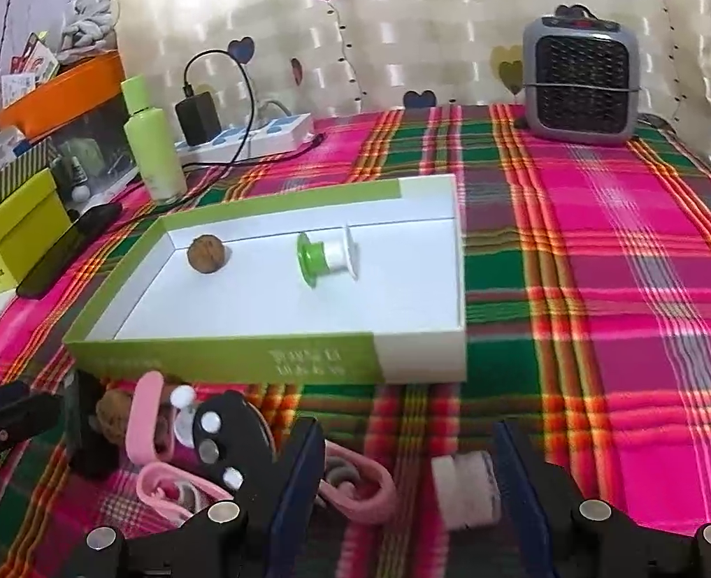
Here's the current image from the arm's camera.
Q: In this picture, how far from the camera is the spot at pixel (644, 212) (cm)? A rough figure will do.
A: 26 cm
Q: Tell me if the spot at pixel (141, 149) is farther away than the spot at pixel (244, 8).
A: no
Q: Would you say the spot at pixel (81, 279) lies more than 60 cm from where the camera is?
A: no
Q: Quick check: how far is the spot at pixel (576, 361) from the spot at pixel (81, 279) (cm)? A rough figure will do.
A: 42 cm
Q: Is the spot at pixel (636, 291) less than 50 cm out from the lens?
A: yes
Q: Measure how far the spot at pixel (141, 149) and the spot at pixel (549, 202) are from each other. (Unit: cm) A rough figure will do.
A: 40 cm
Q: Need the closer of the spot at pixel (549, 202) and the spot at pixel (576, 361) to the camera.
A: the spot at pixel (576, 361)
